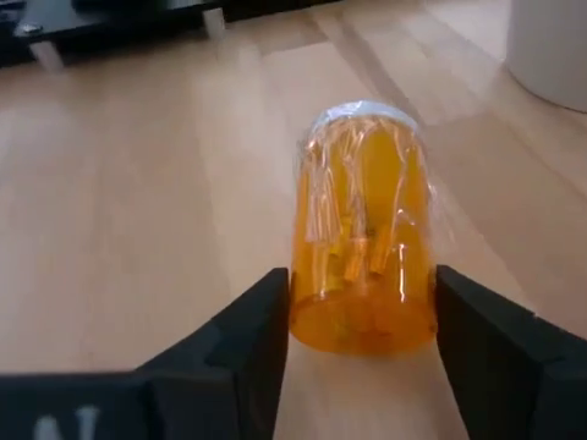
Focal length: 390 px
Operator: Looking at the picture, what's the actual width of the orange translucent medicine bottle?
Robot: About 35 mm
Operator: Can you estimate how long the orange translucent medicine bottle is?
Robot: About 74 mm
